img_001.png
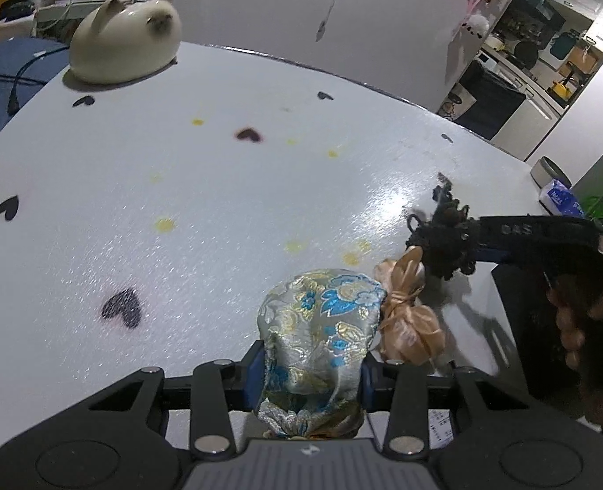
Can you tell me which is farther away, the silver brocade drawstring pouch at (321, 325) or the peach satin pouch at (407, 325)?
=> the peach satin pouch
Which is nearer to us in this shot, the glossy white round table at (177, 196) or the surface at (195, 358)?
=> the surface at (195, 358)
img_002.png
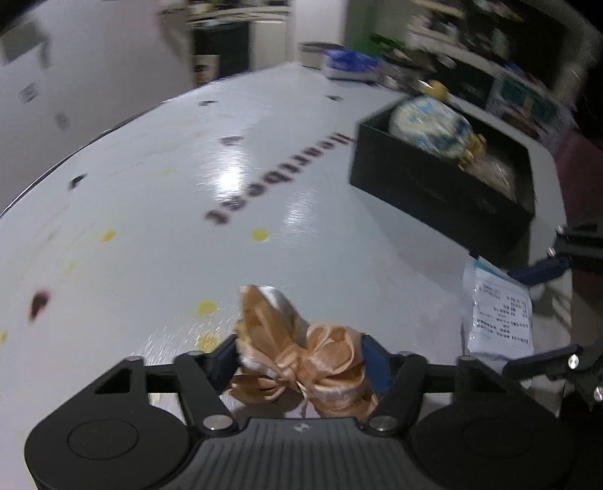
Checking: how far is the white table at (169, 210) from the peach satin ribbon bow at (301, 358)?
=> ~0.196 metres
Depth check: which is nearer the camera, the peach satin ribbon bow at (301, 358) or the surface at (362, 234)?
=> the peach satin ribbon bow at (301, 358)
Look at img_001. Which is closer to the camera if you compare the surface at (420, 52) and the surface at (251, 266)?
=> the surface at (251, 266)
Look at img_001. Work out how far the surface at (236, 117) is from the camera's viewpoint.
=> ~0.376 metres
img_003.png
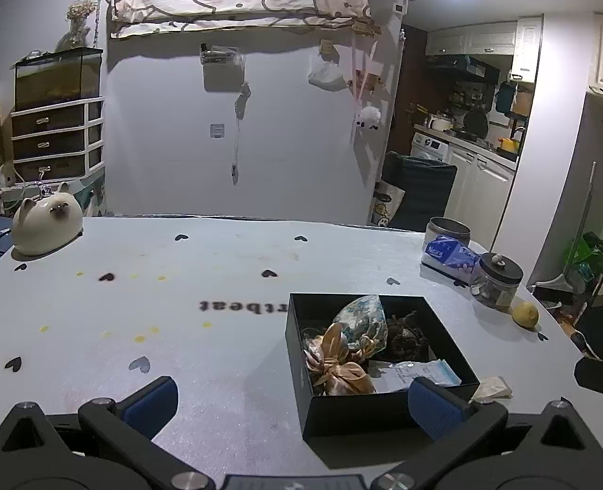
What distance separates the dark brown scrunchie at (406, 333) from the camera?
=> ~0.436 metres
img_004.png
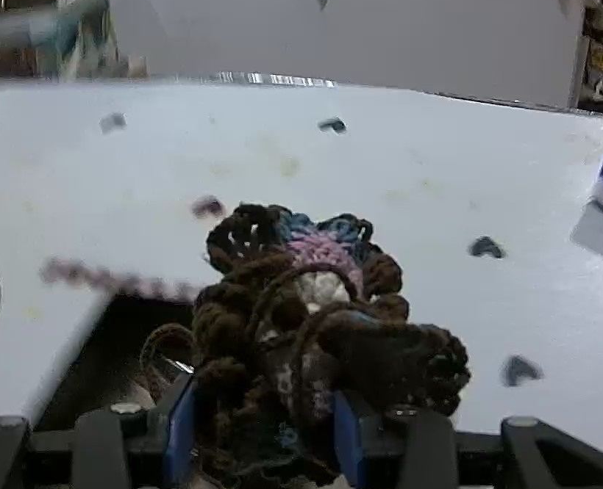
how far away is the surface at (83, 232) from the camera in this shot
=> ~0.461 metres
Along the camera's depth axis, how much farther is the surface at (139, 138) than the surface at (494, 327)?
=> ~0.223 metres
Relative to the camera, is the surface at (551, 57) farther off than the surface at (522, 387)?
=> yes
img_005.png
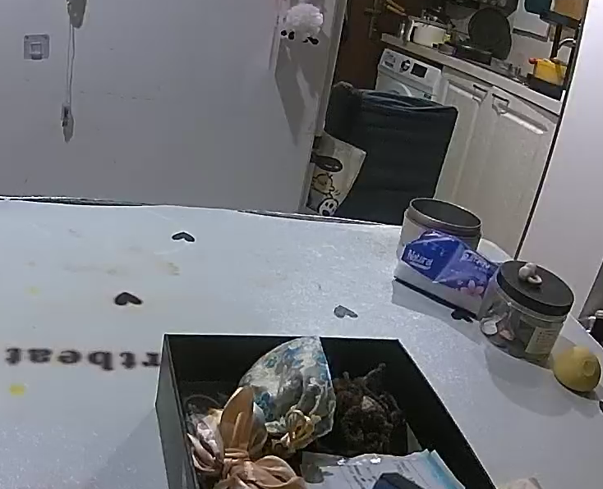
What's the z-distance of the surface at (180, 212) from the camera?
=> ~0.826 metres
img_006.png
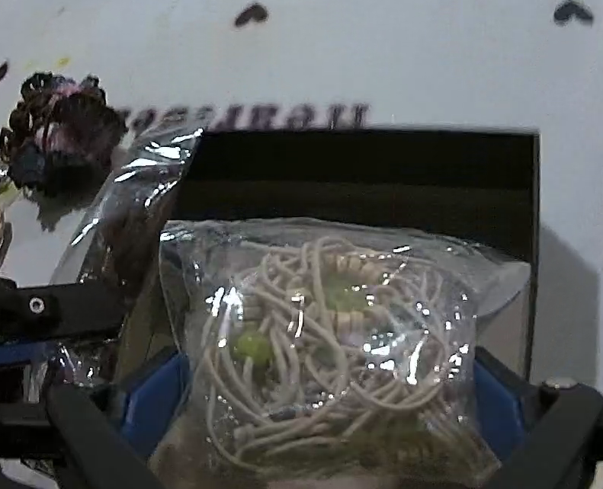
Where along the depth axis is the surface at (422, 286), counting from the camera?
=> ~0.138 metres
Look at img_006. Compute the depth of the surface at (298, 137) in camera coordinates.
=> ~0.255 metres
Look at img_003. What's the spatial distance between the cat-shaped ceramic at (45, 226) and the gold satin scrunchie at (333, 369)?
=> ~0.627 metres
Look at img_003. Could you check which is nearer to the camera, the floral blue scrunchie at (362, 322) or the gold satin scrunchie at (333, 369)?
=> the gold satin scrunchie
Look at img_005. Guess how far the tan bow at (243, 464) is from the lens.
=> ~0.345 metres
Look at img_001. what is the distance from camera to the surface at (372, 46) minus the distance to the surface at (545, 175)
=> ~0.407 metres
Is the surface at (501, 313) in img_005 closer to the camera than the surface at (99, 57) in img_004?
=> yes
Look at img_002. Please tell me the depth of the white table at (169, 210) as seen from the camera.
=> ~0.245 metres
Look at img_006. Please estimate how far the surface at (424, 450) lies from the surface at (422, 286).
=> ~0.040 metres
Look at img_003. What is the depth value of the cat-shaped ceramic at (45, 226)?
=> ~0.573 metres
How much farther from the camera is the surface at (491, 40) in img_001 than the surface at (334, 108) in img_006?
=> 1.892 metres
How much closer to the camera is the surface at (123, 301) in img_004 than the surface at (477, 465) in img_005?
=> 0.077 metres
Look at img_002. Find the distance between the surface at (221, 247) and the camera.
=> ~0.221 metres
